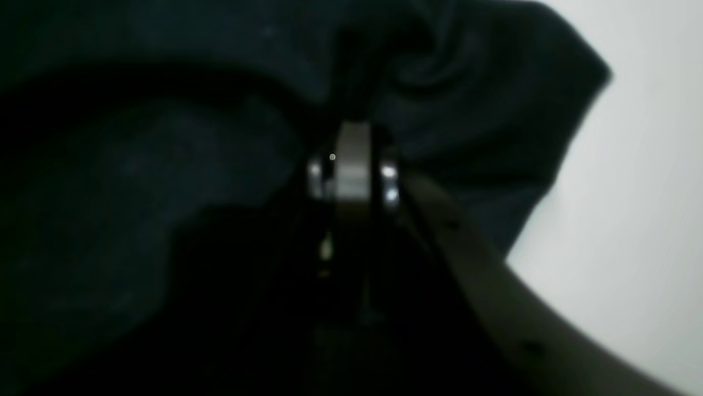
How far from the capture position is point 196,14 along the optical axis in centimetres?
12.8

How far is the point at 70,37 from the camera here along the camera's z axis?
125 millimetres

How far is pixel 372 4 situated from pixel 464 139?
0.049 meters

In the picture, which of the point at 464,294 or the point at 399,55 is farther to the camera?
the point at 399,55

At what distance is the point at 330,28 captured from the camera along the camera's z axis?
0.413 ft

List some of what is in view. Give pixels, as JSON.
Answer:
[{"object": "T-shirt", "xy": [98, 142]}]

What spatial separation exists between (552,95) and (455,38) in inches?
1.36

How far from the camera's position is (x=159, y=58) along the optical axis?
0.126 m

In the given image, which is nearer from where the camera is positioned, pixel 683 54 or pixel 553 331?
pixel 553 331

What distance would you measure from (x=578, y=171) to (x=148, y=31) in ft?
0.466

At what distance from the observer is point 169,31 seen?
127 millimetres

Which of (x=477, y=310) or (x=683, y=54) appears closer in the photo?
(x=477, y=310)

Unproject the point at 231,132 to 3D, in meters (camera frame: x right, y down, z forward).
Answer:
(-0.037, -0.020, 0.129)

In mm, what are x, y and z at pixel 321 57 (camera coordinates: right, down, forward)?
(-9, -42, 126)

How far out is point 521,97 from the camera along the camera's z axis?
126mm

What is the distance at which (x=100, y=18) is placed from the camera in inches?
4.97

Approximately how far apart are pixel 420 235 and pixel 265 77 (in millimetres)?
74

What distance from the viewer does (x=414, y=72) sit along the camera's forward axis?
4.85 inches
